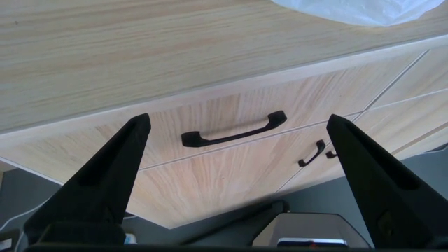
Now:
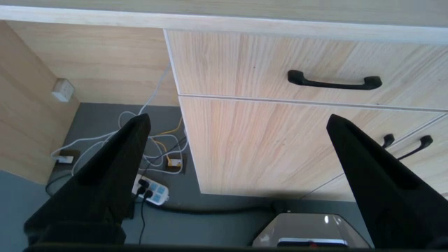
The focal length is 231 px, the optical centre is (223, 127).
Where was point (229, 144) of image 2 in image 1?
[166, 196]
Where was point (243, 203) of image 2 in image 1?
[216, 223]
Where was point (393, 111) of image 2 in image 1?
[313, 126]
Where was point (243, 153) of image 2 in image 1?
[187, 195]
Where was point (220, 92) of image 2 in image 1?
hidden
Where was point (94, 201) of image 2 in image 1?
on the gripper
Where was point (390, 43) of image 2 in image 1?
[274, 86]
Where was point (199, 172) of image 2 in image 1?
[152, 221]
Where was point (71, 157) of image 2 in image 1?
[9, 241]
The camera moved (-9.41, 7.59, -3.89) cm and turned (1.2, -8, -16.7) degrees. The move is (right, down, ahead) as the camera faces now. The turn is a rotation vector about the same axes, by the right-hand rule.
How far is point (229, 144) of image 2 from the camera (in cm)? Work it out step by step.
In image 1: (166, 196)
Lens distortion: small
Without the rotation = (166, 196) rotated by (-1.2, 8, 16.7) degrees = (181, 185)
Shift in x = 181 - 229 = -48 px
Pixels from centre = 181 - 223 = -42 px
Depth = (focal length * move right - pixels from centre * move ahead) / shift = (231 * (-9.41) - (-42) * (-3.89)) / (-48) = (-2173.71 - 163.38) / (-48) = -2337.09 / (-48) = 48.7 cm
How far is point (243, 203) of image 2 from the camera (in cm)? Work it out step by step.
In image 1: (216, 223)
Lens distortion: small
Without the rotation = (216, 223) rotated by (-1.2, 8, 16.7) degrees = (220, 227)
Shift in y = 227 - 203 = 24 px
Pixels from centre = 227 - 127 = 100 px
Depth = (focal length * move down - pixels from centre * move ahead) / shift = (231 * 7.59 - 100 * (-3.89)) / 24 = (1753.29 - (-389)) / 24 = 2142.29 / 24 = 89.3 cm
